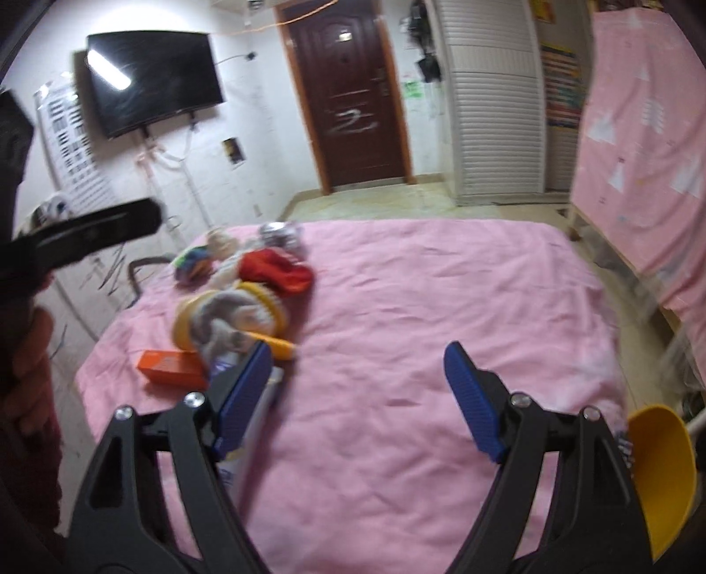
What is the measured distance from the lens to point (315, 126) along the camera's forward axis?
225.5 centimetres

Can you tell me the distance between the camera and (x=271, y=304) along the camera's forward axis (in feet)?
0.691

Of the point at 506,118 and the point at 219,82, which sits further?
the point at 506,118

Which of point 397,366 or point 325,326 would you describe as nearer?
point 397,366

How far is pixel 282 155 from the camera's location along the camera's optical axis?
2395mm

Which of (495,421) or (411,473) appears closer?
(495,421)

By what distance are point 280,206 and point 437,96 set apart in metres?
1.637

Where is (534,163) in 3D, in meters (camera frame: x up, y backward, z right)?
(0.880, -1.622, 1.347)

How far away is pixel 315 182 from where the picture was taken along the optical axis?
102.42 inches

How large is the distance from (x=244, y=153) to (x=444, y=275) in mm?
1980

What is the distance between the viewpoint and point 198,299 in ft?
0.616

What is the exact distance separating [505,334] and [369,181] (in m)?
2.599

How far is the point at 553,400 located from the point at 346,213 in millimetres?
2198

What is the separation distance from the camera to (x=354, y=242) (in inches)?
12.56

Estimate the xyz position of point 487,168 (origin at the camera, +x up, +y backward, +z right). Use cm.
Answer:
(81.3, -173.3, 96.1)

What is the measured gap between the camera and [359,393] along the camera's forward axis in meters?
0.167

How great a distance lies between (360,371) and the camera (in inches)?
7.18
